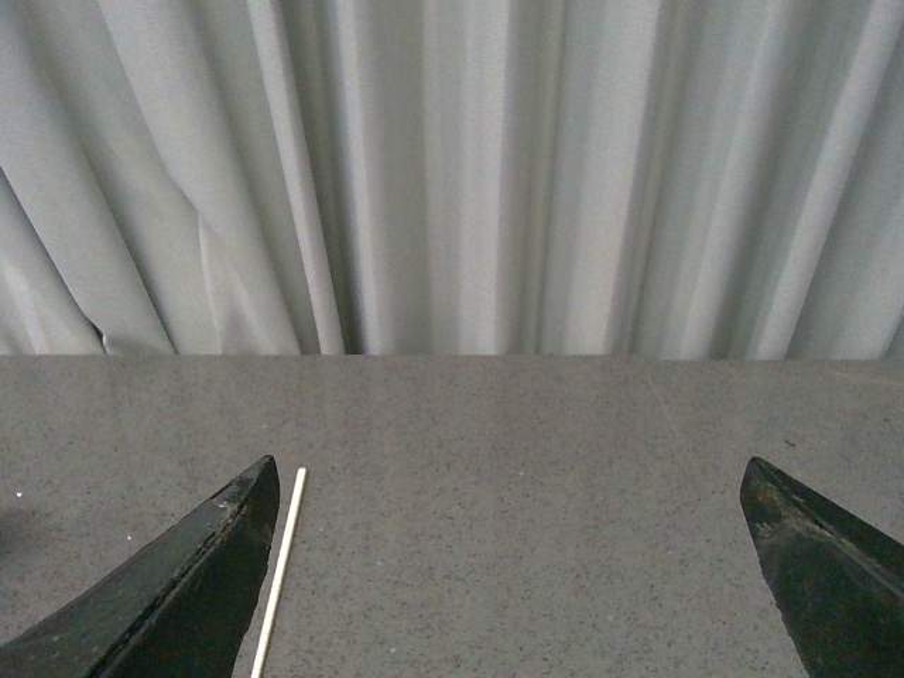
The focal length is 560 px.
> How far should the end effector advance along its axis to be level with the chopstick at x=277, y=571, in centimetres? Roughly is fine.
Around 20 cm
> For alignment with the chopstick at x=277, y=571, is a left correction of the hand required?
Yes
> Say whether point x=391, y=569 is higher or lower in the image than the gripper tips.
Lower
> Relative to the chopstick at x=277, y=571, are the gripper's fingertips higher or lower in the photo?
Higher
